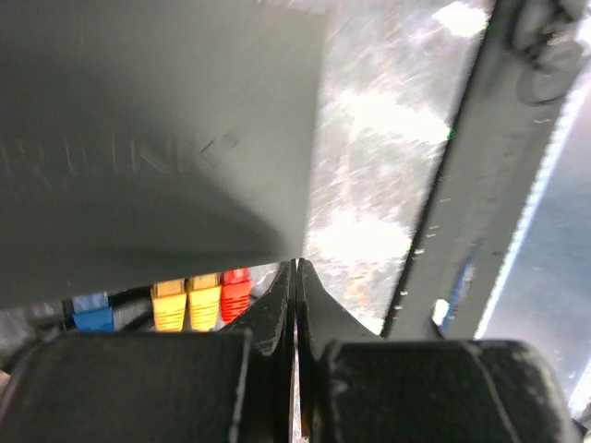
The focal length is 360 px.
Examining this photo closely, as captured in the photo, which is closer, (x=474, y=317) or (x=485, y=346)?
(x=485, y=346)

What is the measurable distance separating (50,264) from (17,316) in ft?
0.151

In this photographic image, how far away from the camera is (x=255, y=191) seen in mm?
146

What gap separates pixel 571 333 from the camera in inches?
17.92

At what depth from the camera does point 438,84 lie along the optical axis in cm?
21.5

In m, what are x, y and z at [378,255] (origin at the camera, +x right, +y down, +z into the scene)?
(0.050, 0.021, 0.236)

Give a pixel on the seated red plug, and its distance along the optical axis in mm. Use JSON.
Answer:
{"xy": [235, 291], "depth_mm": 172}

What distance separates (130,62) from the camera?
0.108m

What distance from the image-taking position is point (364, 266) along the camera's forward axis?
0.762 ft

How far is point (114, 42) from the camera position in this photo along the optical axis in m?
0.105

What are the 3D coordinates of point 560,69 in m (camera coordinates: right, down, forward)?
(0.189, -0.112, 0.261)

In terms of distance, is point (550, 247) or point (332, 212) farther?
point (550, 247)

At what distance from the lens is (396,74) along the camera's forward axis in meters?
0.198

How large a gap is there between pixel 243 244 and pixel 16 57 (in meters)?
0.094

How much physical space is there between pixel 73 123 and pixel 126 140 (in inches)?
0.59

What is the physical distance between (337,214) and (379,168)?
0.122ft

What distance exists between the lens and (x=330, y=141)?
18.8cm

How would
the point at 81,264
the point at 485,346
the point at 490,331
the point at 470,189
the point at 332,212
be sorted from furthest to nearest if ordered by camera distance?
the point at 490,331
the point at 470,189
the point at 332,212
the point at 81,264
the point at 485,346
